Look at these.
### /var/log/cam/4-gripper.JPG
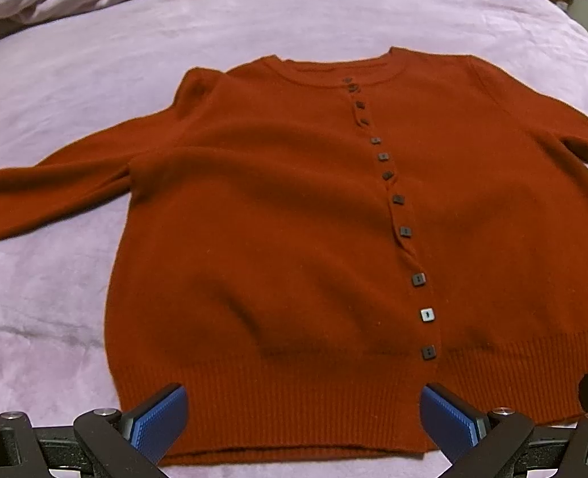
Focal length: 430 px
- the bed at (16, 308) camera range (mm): 322
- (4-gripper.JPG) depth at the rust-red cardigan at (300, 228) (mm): 344
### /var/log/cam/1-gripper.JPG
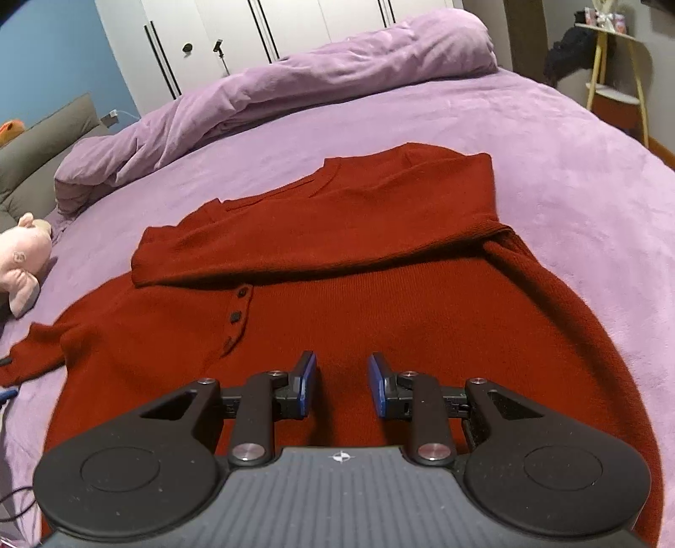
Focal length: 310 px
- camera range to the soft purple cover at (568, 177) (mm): 255
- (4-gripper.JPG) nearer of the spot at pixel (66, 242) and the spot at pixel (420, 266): spot at pixel (420, 266)
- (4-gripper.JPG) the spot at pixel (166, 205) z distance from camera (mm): 371
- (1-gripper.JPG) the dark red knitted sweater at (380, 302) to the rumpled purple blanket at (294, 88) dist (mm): 726
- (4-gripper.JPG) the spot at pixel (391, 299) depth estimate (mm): 301
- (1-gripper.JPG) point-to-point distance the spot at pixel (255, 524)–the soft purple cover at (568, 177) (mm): 369
